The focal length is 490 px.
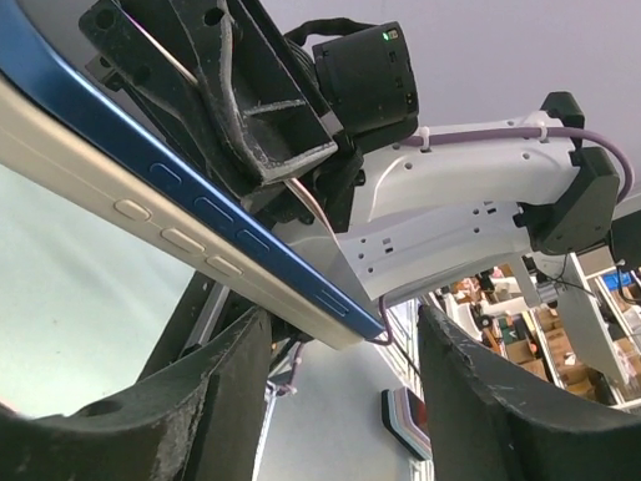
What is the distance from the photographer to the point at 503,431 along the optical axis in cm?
6.4

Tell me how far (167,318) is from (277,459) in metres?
0.203

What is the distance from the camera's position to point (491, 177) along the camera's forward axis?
366 mm

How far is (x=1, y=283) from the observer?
0.363 meters

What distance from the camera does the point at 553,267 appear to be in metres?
0.957

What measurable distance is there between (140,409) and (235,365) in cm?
2.8

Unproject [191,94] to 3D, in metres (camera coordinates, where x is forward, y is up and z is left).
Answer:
(0.179, 0.052, 0.046)

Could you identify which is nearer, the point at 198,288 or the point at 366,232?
the point at 366,232

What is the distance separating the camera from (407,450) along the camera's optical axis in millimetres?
858

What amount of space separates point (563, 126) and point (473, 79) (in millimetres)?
358

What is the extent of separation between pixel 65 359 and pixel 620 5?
0.758m

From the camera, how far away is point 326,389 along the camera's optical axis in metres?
0.702

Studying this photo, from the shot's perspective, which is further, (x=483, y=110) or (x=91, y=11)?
(x=483, y=110)

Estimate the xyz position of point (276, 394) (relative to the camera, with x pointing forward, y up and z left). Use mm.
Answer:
(592, -188, 54)

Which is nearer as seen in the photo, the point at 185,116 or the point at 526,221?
the point at 185,116

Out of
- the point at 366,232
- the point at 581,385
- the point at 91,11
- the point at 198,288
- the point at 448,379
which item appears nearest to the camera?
the point at 448,379

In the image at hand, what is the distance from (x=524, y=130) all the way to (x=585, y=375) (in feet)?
13.958

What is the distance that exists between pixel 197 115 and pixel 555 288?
99.8cm

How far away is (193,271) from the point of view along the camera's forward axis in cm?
56.1

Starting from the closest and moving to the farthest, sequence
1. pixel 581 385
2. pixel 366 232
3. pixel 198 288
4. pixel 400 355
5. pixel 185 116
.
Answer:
pixel 185 116 < pixel 366 232 < pixel 198 288 < pixel 400 355 < pixel 581 385

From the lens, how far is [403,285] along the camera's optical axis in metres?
0.525

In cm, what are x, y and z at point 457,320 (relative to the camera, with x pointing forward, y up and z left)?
(147.4, -24.9, -42.2)

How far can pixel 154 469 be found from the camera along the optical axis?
0.193ft
